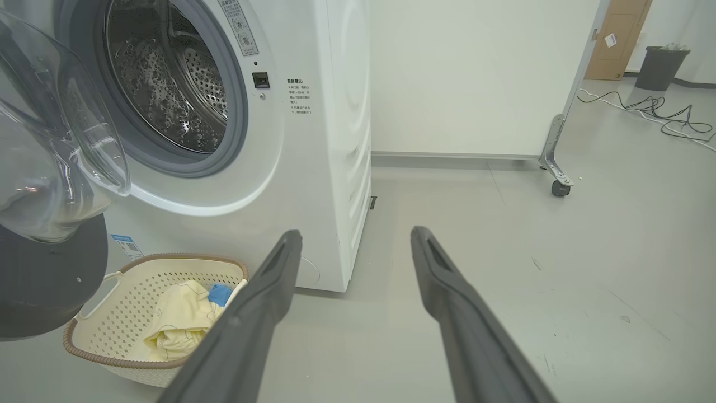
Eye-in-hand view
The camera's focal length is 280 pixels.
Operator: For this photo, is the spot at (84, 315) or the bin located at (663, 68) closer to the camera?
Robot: the spot at (84, 315)
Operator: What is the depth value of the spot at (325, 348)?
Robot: around 53.5 cm
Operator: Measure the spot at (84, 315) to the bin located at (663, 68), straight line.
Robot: around 327.7 cm
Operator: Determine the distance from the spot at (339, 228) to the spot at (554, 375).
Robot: around 45.1 cm
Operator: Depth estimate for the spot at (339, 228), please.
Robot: around 50.8 cm
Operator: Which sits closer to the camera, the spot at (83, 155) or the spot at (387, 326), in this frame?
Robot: the spot at (83, 155)
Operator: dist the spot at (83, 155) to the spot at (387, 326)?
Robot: around 54.6 cm
